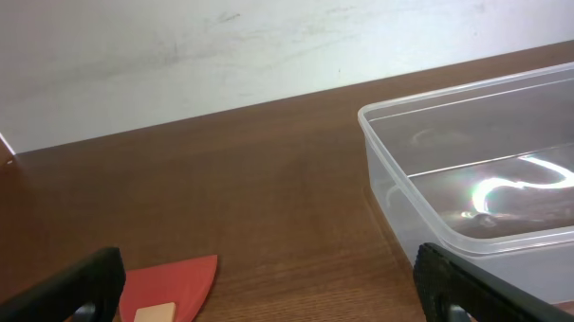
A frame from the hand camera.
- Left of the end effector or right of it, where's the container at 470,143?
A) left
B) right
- B
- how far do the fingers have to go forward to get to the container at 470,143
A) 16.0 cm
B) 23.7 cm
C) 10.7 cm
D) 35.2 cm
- B
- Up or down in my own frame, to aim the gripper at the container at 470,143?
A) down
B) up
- A
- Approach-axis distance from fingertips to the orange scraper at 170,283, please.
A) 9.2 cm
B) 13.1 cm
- B
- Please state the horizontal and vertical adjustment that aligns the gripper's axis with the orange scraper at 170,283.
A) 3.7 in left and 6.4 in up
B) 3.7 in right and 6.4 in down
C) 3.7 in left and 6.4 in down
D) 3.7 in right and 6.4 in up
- C
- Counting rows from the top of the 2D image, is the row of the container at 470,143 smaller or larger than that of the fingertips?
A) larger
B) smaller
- B
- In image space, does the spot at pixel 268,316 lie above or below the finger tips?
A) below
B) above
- A
